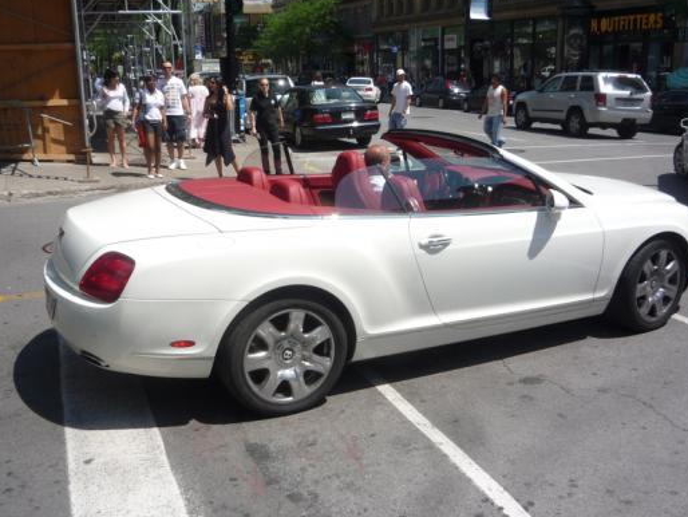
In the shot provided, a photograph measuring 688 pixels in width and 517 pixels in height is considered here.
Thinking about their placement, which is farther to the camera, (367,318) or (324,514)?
(367,318)

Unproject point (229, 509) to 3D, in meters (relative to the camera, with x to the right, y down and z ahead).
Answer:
(-0.49, 1.07, 3.36)

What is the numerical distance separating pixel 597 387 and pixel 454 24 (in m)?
49.4

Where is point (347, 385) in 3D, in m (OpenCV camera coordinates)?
(0.02, 0.76, 4.72)

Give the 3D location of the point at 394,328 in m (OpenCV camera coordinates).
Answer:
(0.28, 0.40, 4.45)

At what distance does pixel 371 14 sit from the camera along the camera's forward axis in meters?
65.7

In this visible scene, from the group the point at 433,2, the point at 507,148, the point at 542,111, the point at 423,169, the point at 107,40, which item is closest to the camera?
the point at 423,169

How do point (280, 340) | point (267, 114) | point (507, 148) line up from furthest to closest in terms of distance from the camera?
point (507, 148) → point (267, 114) → point (280, 340)

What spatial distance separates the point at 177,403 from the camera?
4431 millimetres

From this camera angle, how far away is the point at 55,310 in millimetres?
4196

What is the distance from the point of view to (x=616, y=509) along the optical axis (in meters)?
3.36

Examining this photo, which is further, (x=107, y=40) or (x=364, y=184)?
(x=107, y=40)

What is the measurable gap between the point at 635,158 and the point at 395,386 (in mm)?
13778

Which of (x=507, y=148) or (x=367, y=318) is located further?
(x=507, y=148)

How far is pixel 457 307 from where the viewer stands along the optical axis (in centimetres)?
465

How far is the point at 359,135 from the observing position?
1905 centimetres

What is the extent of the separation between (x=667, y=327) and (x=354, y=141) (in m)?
15.9

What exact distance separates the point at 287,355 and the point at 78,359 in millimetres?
1694

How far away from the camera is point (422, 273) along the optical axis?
176 inches

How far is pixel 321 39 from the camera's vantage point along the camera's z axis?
6953 cm

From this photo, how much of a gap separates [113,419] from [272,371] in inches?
35.5

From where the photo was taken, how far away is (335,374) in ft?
14.2

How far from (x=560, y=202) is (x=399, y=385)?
149 cm
